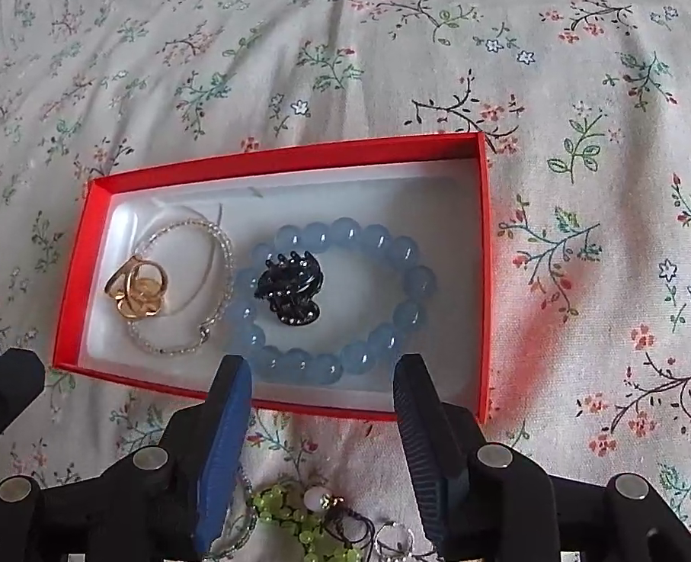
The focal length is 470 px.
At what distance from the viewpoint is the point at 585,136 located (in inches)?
7.70

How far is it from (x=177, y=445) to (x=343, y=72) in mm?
214

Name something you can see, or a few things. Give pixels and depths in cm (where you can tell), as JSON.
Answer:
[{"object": "gold clip", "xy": [136, 288], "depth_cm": 19.6}, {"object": "green bead bracelet", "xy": [318, 534]}, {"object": "red box", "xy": [287, 160], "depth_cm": 17.6}, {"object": "thin silver bracelet", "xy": [227, 255]}, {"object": "blue bead bracelet", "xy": [416, 284]}]

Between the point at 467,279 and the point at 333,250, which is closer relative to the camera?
the point at 467,279

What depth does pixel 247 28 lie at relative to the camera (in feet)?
0.946

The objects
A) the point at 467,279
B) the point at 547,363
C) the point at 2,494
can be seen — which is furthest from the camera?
the point at 547,363

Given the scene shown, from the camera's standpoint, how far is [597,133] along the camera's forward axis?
7.65 inches

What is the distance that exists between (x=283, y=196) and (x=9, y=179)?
0.898ft

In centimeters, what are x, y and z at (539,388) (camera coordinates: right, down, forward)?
(7.7, 4.3, 17.2)

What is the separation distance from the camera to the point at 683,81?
0.184m

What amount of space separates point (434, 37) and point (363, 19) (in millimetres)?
48

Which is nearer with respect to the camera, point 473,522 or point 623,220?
point 473,522

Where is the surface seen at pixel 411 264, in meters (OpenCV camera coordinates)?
(0.023, -0.006, 0.159)

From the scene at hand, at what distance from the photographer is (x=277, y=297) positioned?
0.170m

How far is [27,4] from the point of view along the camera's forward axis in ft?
1.268

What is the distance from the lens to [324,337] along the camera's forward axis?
16.8cm

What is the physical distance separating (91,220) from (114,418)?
0.107 meters

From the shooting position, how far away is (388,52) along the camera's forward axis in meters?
0.235
